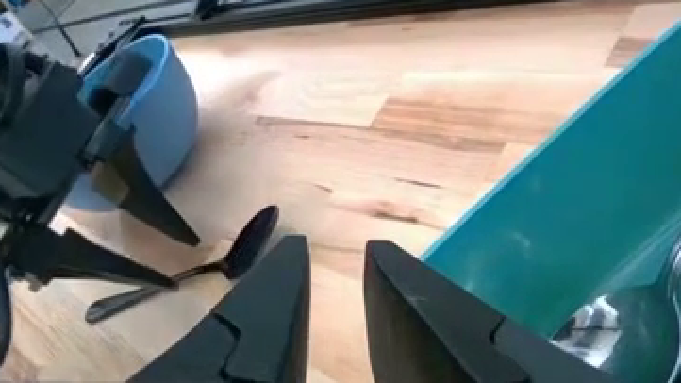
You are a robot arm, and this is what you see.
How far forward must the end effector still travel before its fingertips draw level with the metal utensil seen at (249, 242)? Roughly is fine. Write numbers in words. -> twenty-one centimetres
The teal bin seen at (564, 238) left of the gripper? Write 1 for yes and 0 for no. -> 0
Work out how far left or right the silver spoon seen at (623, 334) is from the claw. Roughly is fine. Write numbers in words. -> right nine centimetres
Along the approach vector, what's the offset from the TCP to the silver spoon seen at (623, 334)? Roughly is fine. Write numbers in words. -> five centimetres
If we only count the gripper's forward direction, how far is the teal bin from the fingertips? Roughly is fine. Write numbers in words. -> eight centimetres
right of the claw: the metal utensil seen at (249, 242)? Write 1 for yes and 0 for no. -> 0
